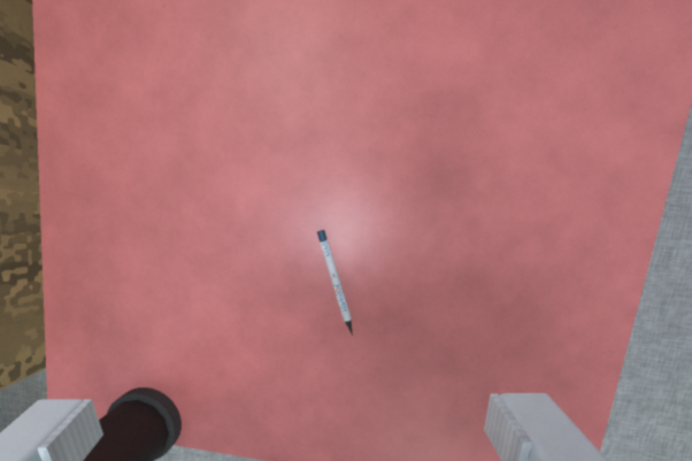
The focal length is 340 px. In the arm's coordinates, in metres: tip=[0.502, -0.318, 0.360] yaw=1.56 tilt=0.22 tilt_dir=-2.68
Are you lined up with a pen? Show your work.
Pen: at (335, 278)
Spot straight below the gripper: (344, 269)
Gap right in the image ≈ -0.010 m
Gap up in the image ≈ -0.008 m
Image right, in the arm's axes = (cos(yaw), sin(yaw)) = (cos(1.56), sin(1.56)) = (0.011, 1.000)
Image up, in the arm's axes = (-sin(yaw), cos(yaw)) = (-1.000, 0.011)
Move = gap right × image right + gap up × image up = -0.010 × (0.011, 1.000) + (-0.008) × (-1.000, 0.011) = (0.008, -0.010) m
Goal = tip + move = (0.502, -0.318) + (0.008, -0.010) = (0.510, -0.328) m
Distance to move = √(0.008² + (-0.010)²) = 0.013 m
Lined up (within 0.02 m)? 0.013 < 0.02, so yes
